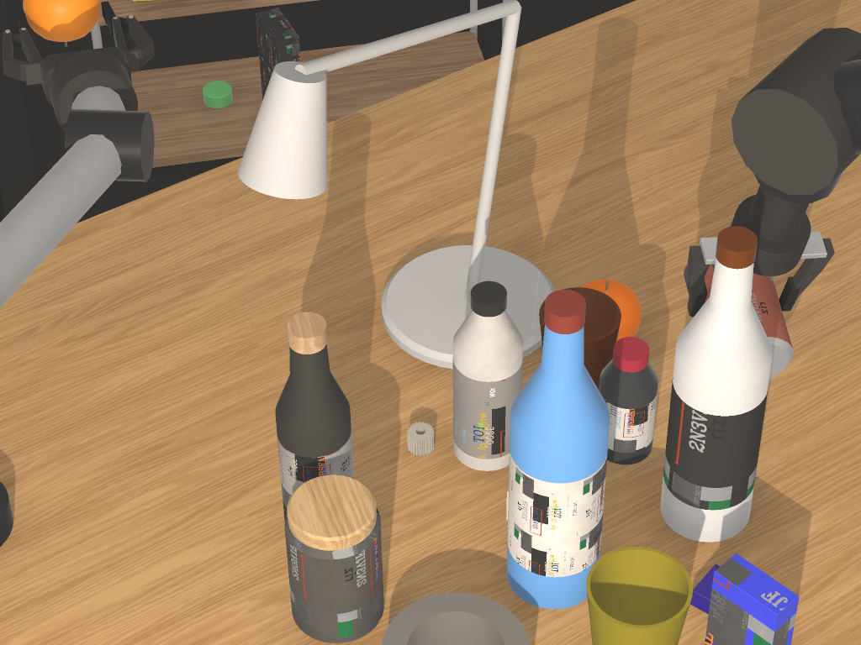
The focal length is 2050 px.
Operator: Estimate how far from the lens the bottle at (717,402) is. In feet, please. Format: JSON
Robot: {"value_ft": 5.3}
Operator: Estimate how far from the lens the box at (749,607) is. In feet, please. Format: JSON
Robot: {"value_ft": 5.1}
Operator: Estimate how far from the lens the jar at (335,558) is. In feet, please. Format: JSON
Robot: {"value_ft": 5.1}
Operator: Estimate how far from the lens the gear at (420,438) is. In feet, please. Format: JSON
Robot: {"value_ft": 5.8}
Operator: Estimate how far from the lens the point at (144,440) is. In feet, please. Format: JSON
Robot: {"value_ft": 5.9}
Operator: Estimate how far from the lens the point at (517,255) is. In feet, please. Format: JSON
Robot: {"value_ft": 6.4}
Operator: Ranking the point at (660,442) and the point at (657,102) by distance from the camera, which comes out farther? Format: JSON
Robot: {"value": "point at (657,102)"}
